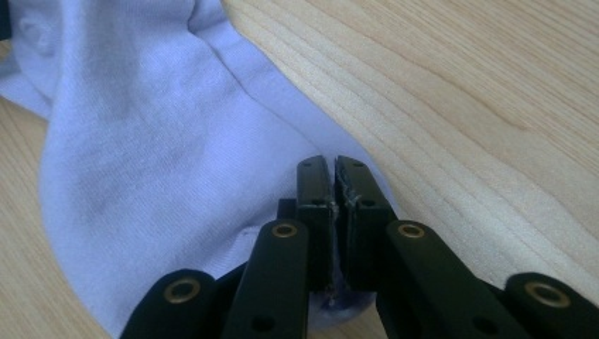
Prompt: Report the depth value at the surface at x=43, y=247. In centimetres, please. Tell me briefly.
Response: Looks like 11.7 cm.

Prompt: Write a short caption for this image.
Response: A black robot gripper pinching soft periwinkle fabric on a wooden tabletop.

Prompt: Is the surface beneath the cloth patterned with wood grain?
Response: Yes, it is.

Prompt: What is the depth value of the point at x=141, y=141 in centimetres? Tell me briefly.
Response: The point at x=141, y=141 sits about 10.0 cm away.

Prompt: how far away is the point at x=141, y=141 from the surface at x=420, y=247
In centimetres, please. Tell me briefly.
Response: 8.8 cm or so.

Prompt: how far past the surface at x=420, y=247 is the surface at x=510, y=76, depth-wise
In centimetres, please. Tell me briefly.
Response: Something like 6.0 cm.

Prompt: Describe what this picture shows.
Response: A black two-fingered gripper is closed over the end of a pale lavender-blue piece of fabric lying on a light wood-grain surface.

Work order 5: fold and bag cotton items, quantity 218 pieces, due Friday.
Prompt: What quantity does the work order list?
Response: 218 pieces

